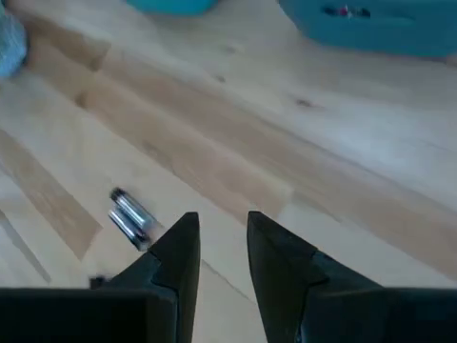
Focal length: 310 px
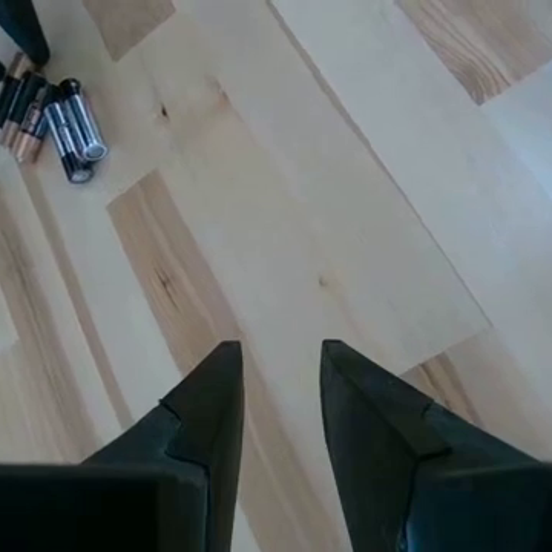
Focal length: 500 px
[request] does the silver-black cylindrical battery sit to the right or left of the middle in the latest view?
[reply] left
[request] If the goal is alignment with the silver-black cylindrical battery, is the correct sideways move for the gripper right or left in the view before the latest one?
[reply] left
